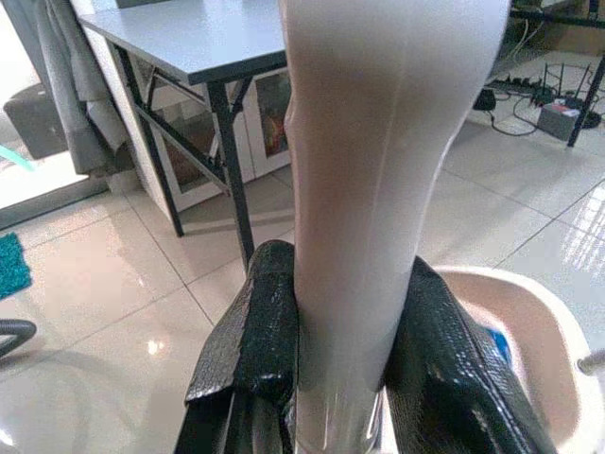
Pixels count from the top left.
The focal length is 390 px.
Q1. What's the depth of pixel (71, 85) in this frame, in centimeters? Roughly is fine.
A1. 119 cm

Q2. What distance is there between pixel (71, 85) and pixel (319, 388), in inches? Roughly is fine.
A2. 56 in

